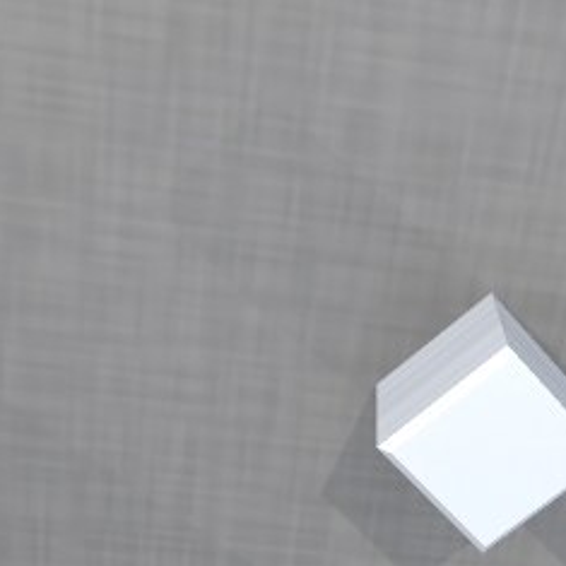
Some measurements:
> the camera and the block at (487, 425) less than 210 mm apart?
yes
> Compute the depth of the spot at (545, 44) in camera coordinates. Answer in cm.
I'd estimate 15.5 cm.
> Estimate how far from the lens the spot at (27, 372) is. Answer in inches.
Approximately 7.1 in.
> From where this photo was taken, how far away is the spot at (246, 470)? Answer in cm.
The camera is 18.5 cm from the spot at (246, 470).
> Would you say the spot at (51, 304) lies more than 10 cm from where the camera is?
yes
